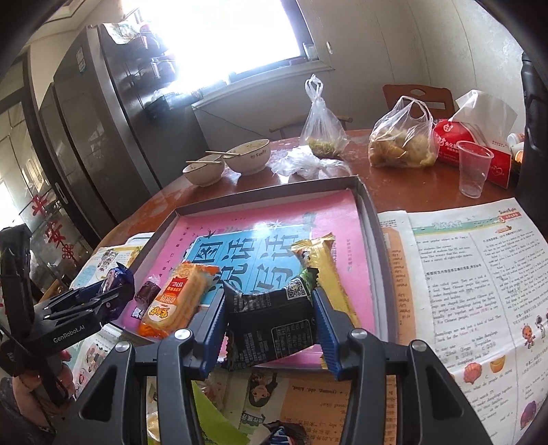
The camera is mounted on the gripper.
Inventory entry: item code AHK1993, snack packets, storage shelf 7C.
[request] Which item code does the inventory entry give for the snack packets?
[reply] AHK1993
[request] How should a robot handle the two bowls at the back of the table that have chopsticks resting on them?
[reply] Hold each bowl steady and level by its sides, taking care not to knock off the chopsticks.
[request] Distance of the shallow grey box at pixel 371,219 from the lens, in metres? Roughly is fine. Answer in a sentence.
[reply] The camera is 0.20 m from the shallow grey box at pixel 371,219.
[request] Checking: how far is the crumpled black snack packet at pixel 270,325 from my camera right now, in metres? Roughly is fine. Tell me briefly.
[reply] Approximately 0.10 m.
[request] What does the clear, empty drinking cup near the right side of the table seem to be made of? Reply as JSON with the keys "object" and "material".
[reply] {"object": "clear cup", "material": "transparent plastic or glass"}
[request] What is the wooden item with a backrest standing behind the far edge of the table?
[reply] A chair
